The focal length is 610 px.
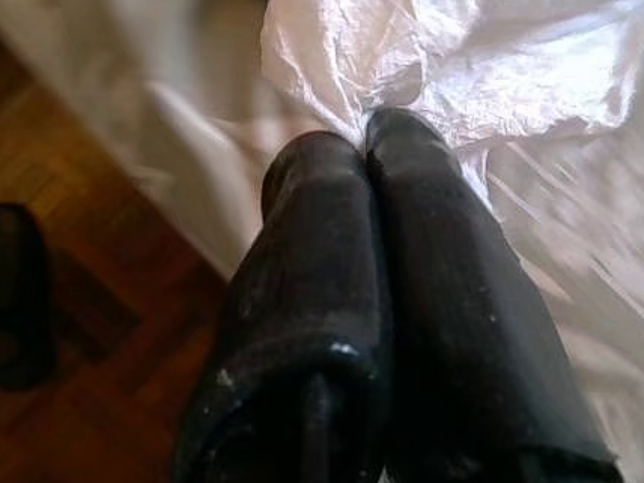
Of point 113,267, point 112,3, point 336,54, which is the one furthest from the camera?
point 113,267

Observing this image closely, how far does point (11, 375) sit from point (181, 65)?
2.044 feet

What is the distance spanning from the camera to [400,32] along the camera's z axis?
3.69 inches

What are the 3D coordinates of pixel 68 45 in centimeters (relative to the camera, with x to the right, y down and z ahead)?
(-10.1, -7.8, 24.1)

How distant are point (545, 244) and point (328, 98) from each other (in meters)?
0.167

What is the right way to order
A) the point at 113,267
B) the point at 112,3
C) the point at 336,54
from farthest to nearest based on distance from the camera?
the point at 113,267
the point at 112,3
the point at 336,54

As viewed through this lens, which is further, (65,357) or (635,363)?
(65,357)

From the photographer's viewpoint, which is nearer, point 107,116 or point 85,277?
point 107,116

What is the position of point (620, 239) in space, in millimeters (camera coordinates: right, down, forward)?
(118, -1, 234)

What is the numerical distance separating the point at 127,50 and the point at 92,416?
0.593 meters

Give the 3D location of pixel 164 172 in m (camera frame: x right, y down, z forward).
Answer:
(-0.069, -0.030, 0.264)

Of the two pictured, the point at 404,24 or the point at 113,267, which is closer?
the point at 404,24

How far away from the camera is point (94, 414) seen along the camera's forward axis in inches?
28.41

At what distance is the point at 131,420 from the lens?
28.28 inches

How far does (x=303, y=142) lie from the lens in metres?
0.079

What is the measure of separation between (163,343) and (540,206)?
558 mm

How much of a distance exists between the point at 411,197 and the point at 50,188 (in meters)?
0.693

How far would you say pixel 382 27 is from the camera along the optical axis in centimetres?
9.2

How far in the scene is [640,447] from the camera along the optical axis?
0.264 m

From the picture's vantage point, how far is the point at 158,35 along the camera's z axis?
230 millimetres

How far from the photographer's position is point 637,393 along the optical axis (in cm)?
25.2

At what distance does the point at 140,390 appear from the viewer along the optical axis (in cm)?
70.9

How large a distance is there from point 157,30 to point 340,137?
175 millimetres
